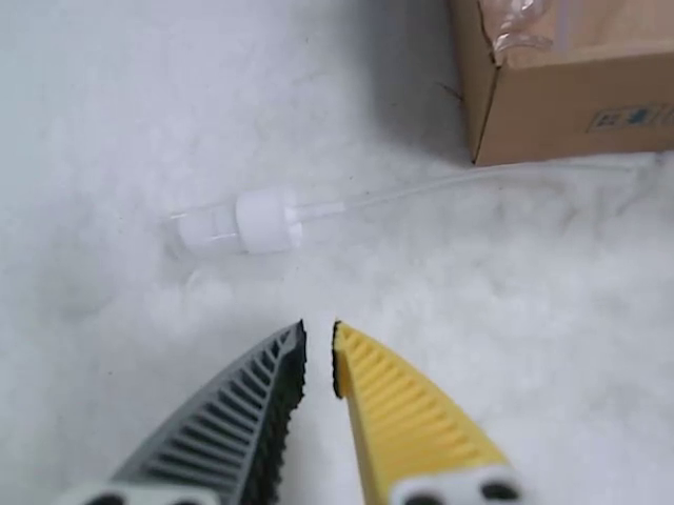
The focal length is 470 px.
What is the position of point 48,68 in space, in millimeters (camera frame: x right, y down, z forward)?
(-130, -83, 214)

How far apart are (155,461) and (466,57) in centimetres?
15.9

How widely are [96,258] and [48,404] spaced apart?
53 millimetres

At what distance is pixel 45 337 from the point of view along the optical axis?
170mm

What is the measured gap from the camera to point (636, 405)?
14.2 centimetres

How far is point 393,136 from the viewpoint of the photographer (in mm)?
182

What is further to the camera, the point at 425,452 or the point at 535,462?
the point at 535,462

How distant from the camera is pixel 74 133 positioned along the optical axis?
0.656 ft

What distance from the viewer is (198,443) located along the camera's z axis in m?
0.087

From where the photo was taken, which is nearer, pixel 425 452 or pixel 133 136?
pixel 425 452

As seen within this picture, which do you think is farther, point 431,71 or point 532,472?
point 431,71

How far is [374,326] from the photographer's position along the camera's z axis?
15.9 cm

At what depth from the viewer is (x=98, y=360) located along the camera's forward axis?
0.165 m

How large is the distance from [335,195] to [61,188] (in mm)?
111

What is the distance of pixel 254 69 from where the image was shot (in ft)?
0.658

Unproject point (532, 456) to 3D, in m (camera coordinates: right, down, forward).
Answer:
(0.057, 0.059, 0.140)

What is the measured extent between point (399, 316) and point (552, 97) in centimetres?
8.0
